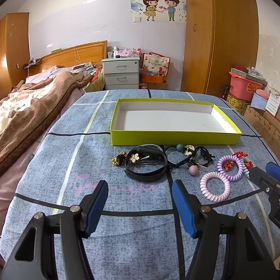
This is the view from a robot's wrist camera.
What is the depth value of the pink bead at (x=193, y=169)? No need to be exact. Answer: Around 185 mm
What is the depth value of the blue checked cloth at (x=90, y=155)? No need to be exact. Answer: Around 218 mm
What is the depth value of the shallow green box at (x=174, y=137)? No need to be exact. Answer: Around 228 mm
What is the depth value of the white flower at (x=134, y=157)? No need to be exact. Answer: Around 199 mm
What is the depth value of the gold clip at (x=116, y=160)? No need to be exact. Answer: Around 199 mm
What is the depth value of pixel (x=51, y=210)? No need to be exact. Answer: Around 131 mm
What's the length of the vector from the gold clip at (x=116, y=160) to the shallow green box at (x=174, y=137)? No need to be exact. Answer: Around 106 mm
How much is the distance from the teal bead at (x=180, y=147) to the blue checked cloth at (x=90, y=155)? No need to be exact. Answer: Around 157 mm
